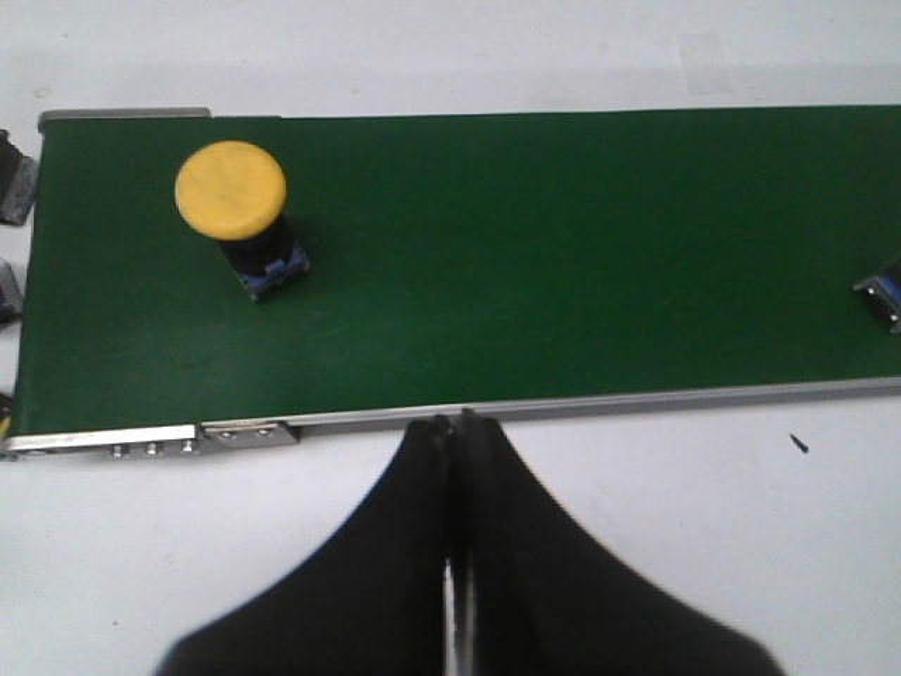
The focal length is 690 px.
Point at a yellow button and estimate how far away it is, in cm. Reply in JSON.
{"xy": [230, 183], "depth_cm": 24.1}
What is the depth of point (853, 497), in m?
0.379
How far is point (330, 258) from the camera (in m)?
0.319
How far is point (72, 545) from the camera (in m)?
0.336
